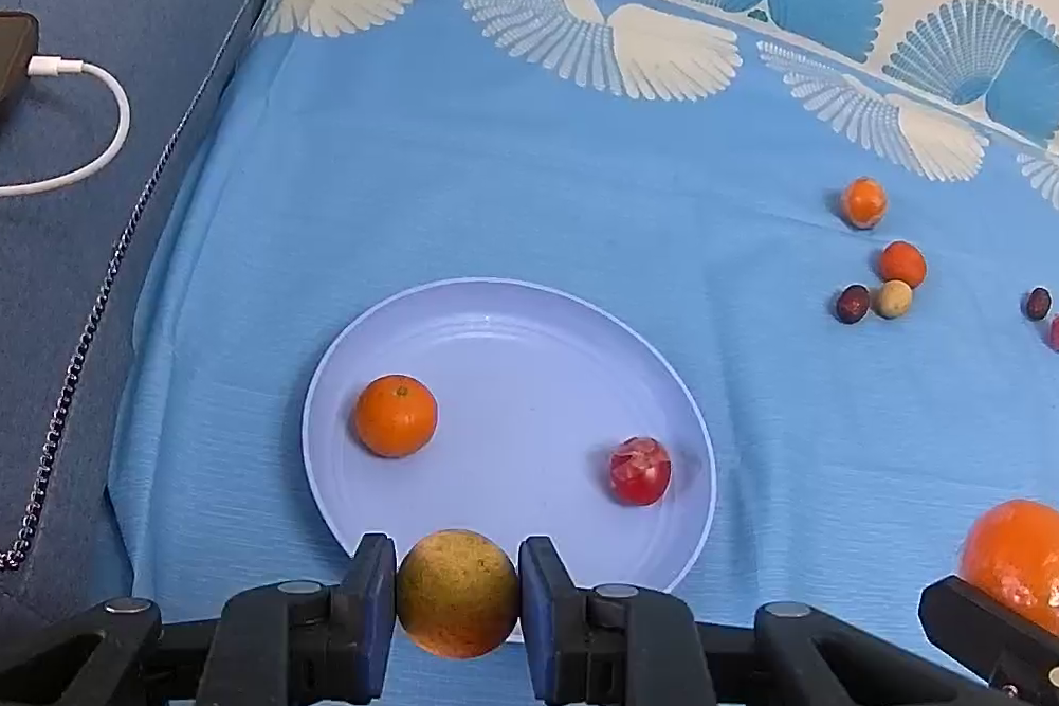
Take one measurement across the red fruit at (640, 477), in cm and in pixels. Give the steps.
Real size ≈ 3.2 cm
Edge pixels: (640, 437), (640, 505)
Size in pixels = 505 - 437 = 68 px
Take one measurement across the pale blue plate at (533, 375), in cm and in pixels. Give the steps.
Real size ≈ 19.9 cm
Edge pixels: (307, 397), (713, 458)
Size in pixels = √((713 - 307)² + (458 - 397)²) = 411 px
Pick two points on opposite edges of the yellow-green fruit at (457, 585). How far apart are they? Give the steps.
Real size ≈ 2.3 cm
Edge pixels: (457, 530), (457, 657)
Size in pixels = 657 - 530 = 127 px
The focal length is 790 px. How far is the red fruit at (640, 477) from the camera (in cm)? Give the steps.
Distance = focal length × real size / size in pixels = 790 × 3.2 / 68 = 37.2 cm
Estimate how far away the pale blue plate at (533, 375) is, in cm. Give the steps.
Distance = focal length × real size / size in pixels = 790 × 19.9 / 411 = 38.3 cm
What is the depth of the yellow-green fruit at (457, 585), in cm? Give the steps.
Distance = focal length × real size / size in pixels = 790 × 2.3 / 127 = 14.3 cm
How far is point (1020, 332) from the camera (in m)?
0.523
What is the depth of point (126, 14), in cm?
35.9
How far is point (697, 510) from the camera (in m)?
0.359
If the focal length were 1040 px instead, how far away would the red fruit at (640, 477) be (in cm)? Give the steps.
Distance = focal length × real size / size in pixels = 1040 × 3.2 / 68 = 48.9 cm
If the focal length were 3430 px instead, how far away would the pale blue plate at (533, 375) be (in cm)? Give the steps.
Distance = focal length × real size / size in pixels = 3430 × 19.9 / 411 = 166.1 cm
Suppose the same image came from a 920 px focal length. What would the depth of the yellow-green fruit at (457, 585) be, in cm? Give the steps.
Distance = focal length × real size / size in pixels = 920 × 2.3 / 127 = 16.7 cm
